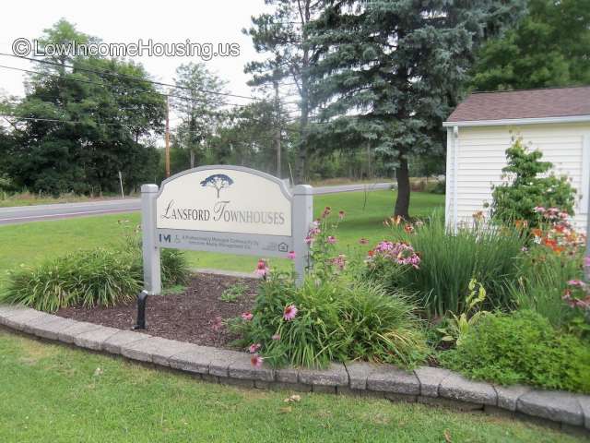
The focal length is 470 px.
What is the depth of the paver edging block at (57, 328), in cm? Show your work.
Endpoints: (36, 327), (72, 333)
Physical span ~ 29.2 cm
Apparent span = sqrt((72 - 36)**2 + (333 - 327)**2) = 36 px
Distance = focal length * physical span / apparent span = 470 * 29.2 / 36 = 381.2 cm
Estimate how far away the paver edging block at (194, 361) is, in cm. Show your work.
Endpoints: (171, 356), (210, 362)
Physical span ~ 26.2 cm
Apparent span = sqrt((210 - 171)**2 + (362 - 356)**2) = 39 px
Distance = focal length * physical span / apparent span = 470 * 26.2 / 39 = 315.7 cm
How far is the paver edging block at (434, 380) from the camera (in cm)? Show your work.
Endpoints: (415, 372), (449, 372)
Physical span ~ 19.8 cm
Apparent span = 449 - 415 = 34 px
Distance = focal length * physical span / apparent span = 470 * 19.8 / 34 = 273.7 cm
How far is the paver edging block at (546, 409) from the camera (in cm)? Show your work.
Endpoints: (517, 400), (583, 414)
Physical span ~ 34.5 cm
Apparent span = sqrt((583 - 517)**2 + (414 - 400)**2) = 67 px
Distance = focal length * physical span / apparent span = 470 * 34.5 / 67 = 242.0 cm
